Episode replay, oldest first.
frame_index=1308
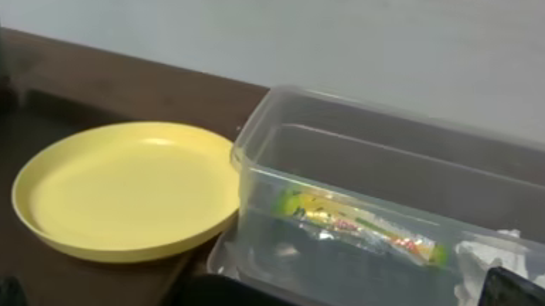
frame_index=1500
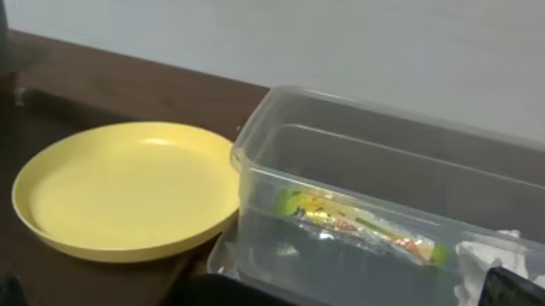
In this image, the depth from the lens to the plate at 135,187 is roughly 38.8 cm.
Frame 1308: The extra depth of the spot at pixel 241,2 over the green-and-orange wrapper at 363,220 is 23.8 cm.
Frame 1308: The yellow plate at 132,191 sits 38.2 cm from the camera.
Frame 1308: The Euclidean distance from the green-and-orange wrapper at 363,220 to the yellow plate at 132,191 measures 18.9 cm.
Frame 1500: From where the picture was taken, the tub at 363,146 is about 37.8 cm away.
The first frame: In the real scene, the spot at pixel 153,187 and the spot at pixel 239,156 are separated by 14.0 cm, point to point.
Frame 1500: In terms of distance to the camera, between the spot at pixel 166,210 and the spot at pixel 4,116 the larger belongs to the spot at pixel 4,116.
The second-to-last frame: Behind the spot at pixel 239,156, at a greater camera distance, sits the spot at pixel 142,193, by 10.0 cm.
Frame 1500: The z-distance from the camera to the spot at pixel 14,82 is 53.0 cm.
